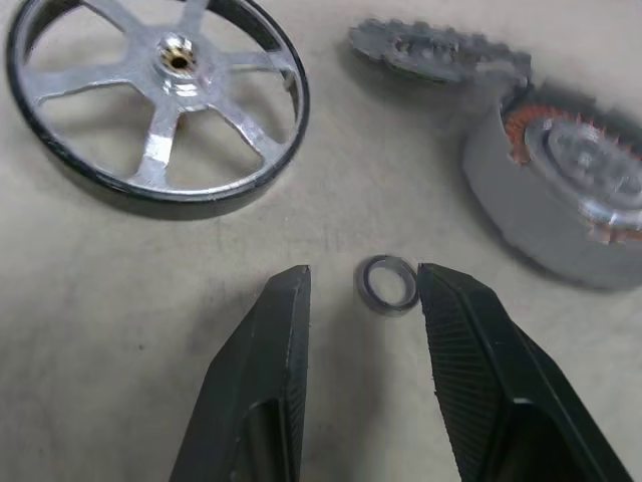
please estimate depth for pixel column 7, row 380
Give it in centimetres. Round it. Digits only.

9

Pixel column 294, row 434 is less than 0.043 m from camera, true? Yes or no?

no

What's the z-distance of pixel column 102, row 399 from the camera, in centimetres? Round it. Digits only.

9

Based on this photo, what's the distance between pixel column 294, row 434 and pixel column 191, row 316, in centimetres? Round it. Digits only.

5

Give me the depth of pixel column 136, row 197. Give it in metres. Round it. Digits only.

0.10

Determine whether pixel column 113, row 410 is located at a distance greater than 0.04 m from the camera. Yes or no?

yes

